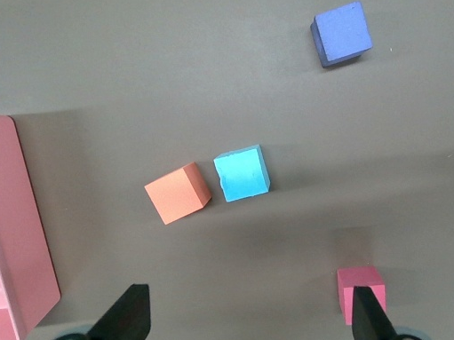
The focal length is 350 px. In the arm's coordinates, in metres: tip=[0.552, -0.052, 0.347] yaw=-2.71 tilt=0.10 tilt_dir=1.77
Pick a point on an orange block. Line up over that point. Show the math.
Orange block: pixel (178, 194)
Spot straight below the gripper: (273, 161)
Gap right in the image: about -0.125 m
Gap up in the image: about -0.033 m
Image right, in the arm's axes = (cos(yaw), sin(yaw)) = (cos(-2.71), sin(-2.71)) = (-0.908, -0.418)
Image up, in the arm's axes = (-sin(yaw), cos(yaw)) = (0.418, -0.908)
Move = gap right * image right + gap up * image up = -0.125 * (-0.908, -0.418) + (-0.033) * (0.418, -0.908) = (0.100, 0.082) m
New position = tip + move = (0.552, -0.052) + (0.100, 0.082) = (0.652, 0.030) m
Length of the move = sqrt(0.100^2 + 0.082^2) = 0.129 m
Lined up before moving (within 0.02 m)? 0.129 >= 0.02, so no
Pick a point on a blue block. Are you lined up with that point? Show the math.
Blue block: pixel (339, 30)
Spot straight below the gripper: (273, 161)
Gap right in the image: about 0.087 m
Gap up in the image: about 0.172 m
Image right, in the arm's axes = (cos(yaw), sin(yaw)) = (cos(-2.71), sin(-2.71)) = (-0.908, -0.418)
Image up, in the arm's axes = (-sin(yaw), cos(yaw)) = (0.418, -0.908)
Move = gap right * image right + gap up * image up = 0.087 * (-0.908, -0.418) + 0.172 * (0.418, -0.908) = (-0.007, -0.193) m
New position = tip + move = (0.552, -0.052) + (-0.007, -0.193) = (0.545, -0.245) m
Length of the move = sqrt((-0.007)^2 + (-0.193)^2) = 0.193 m
Lined up (within 0.02 m)? 0.193 >= 0.02, so no
